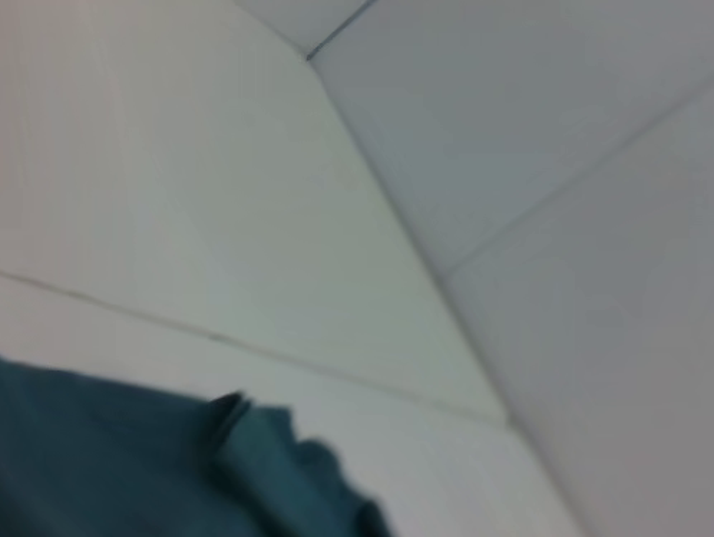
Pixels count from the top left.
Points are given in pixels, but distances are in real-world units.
dist the spot at (231, 332) to the spot at (349, 194)?
Answer:
416 millimeters.
From the camera, how far is the spot at (277, 483)?
Answer:
451 millimeters.
I need to know: is the spot at (231, 332) over 210 millimeters from the camera?
Answer:
Yes.
Is the spot at (711, 392) less than 400 millimeters out from the lens?
Answer:
No.
Can you tell me which is farther away, the spot at (349, 194) or the spot at (168, 22)?
Answer:
The spot at (349, 194).
